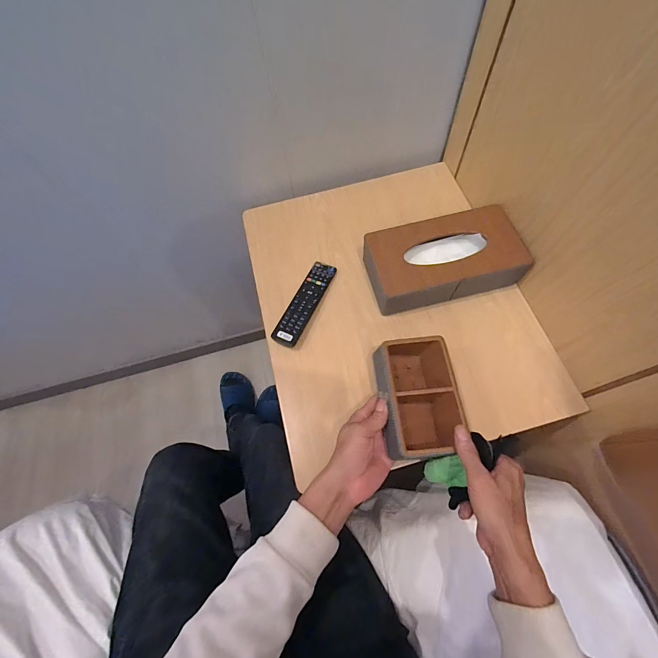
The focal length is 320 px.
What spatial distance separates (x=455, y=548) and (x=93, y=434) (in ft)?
4.43

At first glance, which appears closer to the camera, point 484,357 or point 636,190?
point 636,190

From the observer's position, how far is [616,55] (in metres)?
0.34

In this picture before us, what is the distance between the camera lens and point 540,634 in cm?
29.0

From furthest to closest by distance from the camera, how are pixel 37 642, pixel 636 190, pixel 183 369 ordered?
1. pixel 183 369
2. pixel 37 642
3. pixel 636 190

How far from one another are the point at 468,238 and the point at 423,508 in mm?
483

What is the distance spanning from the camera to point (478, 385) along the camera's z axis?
0.51m

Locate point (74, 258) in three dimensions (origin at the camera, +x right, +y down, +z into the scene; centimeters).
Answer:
(-91.9, -25.5, 118.4)

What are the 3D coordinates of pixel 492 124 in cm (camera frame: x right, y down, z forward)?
(27.5, -34.2, 53.9)

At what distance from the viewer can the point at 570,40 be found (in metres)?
0.39

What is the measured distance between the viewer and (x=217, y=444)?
117.1 centimetres

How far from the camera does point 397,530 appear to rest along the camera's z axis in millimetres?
524

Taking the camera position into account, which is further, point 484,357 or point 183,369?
point 183,369

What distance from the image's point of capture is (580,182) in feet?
1.37

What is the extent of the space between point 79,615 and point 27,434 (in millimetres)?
1156

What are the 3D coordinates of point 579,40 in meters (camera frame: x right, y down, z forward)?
(0.295, -0.338, 0.378)

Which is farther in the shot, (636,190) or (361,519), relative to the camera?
(361,519)

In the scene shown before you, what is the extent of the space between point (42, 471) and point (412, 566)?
1.40m

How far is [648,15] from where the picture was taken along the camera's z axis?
30.9cm

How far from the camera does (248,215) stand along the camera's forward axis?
0.68m

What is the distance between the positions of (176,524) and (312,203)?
0.63 m

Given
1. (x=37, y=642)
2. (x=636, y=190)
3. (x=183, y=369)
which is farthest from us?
(x=183, y=369)

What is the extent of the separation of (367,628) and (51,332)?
1465 millimetres
